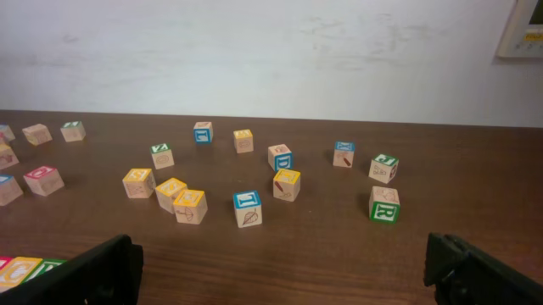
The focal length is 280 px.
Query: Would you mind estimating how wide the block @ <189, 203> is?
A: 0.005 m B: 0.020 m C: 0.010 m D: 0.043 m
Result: D: 0.043 m
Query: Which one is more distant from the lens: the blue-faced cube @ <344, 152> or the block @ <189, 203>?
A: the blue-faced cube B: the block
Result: A: the blue-faced cube
